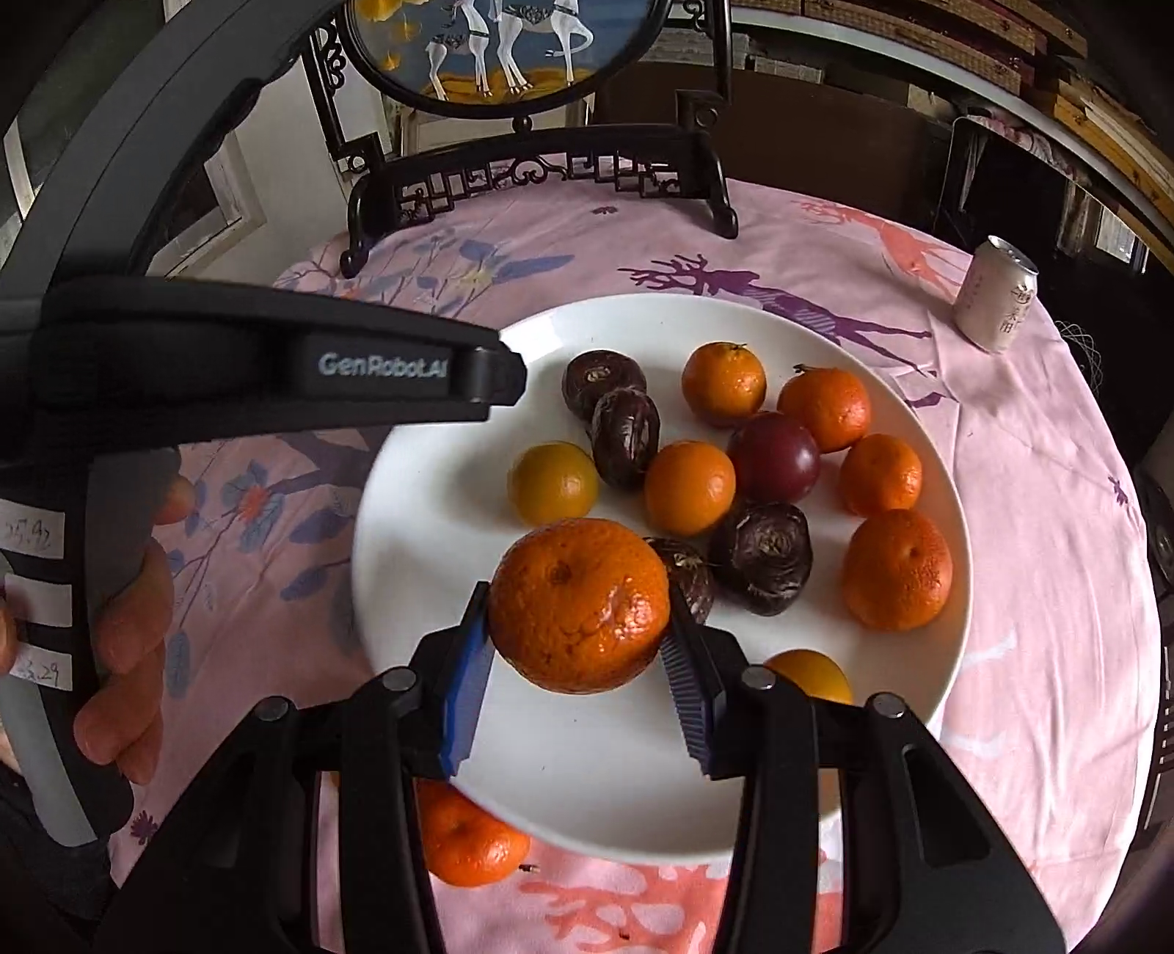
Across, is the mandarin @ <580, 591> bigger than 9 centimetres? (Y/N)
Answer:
N
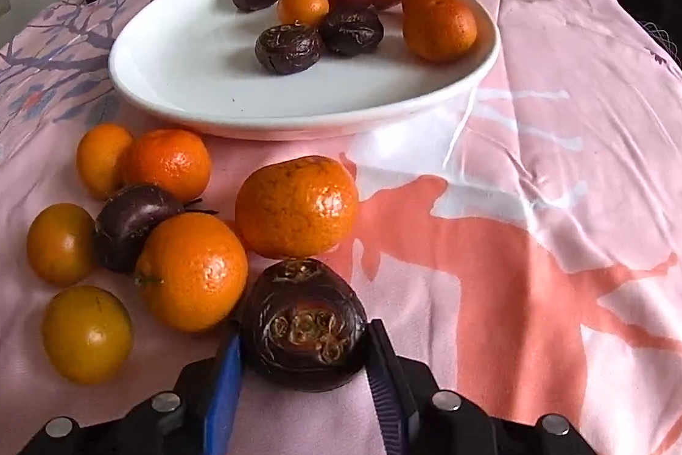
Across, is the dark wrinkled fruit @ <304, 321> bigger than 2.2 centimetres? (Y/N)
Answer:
Y
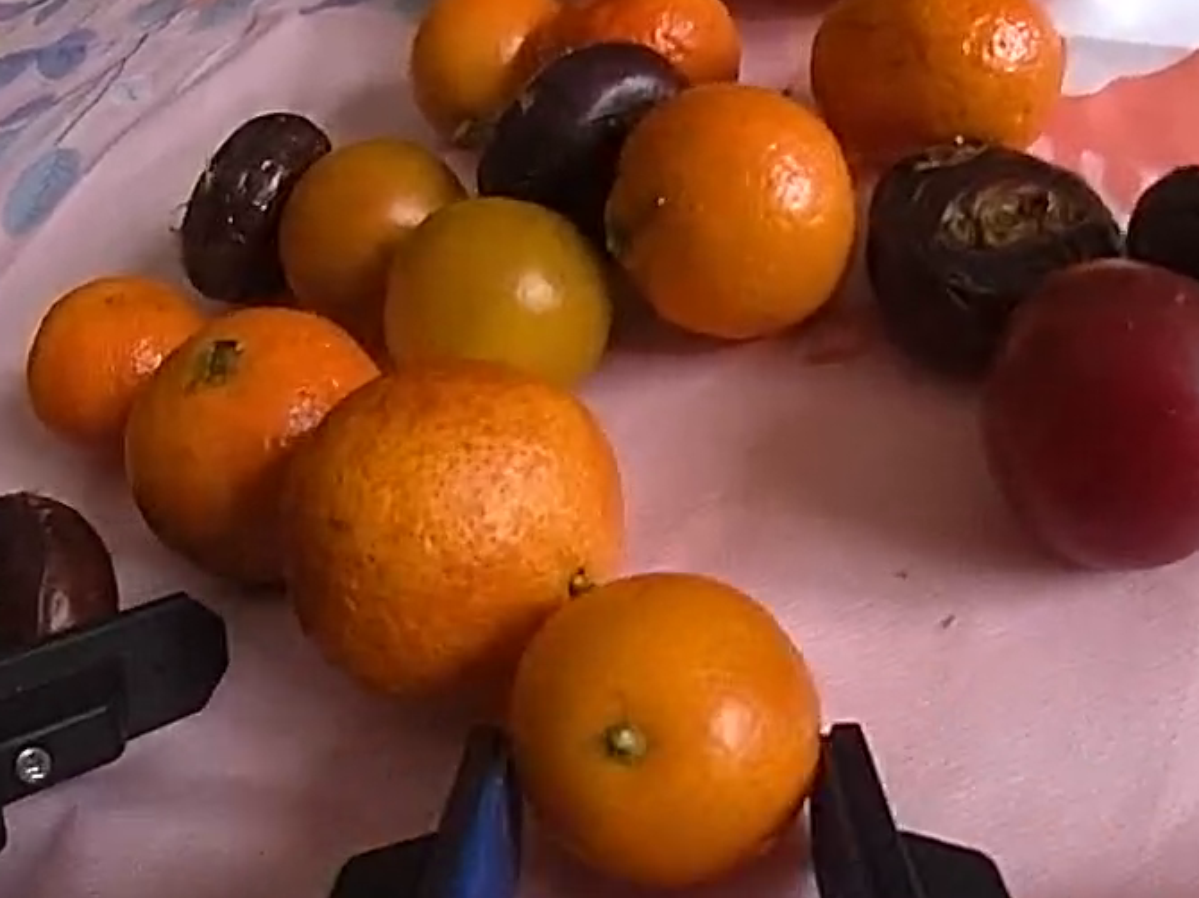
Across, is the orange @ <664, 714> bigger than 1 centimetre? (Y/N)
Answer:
Y
